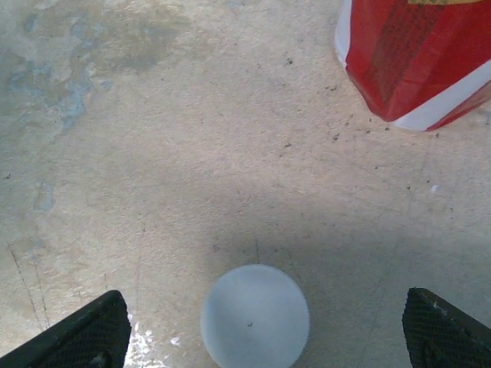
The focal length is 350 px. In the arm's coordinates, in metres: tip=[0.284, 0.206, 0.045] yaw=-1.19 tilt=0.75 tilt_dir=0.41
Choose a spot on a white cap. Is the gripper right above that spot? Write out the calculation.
White cap: at (254, 322)
Going straight down, the gripper lands at: (269, 302)
Gap right in the picture ≈ -0.005 m
Gap up in the picture ≈ -0.007 m
Picture right, in the arm's axes = (cos(yaw), sin(yaw)) = (cos(-1.19), sin(-1.19)) = (0.372, -0.928)
Picture up, in the arm's axes = (-sin(yaw), cos(yaw)) = (0.928, 0.372)
Move = gap right × picture right + gap up × picture up = -0.005 × (0.372, -0.928) + (-0.007) × (0.928, 0.372) = (-0.008, 0.002) m
Goal = tip + move = (0.284, 0.206) + (-0.008, 0.002) = (0.276, 0.208) m
Distance to move = √((-0.008)² + 0.002²) = 0.008 m
Lined up (within 0.02 m)? 0.008 < 0.02, so yes
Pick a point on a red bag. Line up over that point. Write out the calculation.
Red bag: at (438, 51)
Going straight down, the gripper lands at: (269, 302)
Gap right in the picture ≈ 0.050 m
Gap up in the picture ≈ 0.071 m
Picture right, in the arm's axes = (cos(yaw), sin(yaw)) = (cos(-1.19), sin(-1.19)) = (0.372, -0.928)
Picture up, in the arm's axes = (-sin(yaw), cos(yaw)) = (0.928, 0.372)
Move = gap right × picture right + gap up × picture up = 0.050 × (0.372, -0.928) + 0.071 × (0.928, 0.372) = (0.084, -0.020) m
Goal = tip + move = (0.284, 0.206) + (0.084, -0.020) = (0.368, 0.186) m
Distance to move = √(0.084² + (-0.020)²) = 0.086 m
Lined up already (within 0.02 m)? 0.086 ≥ 0.02, so no
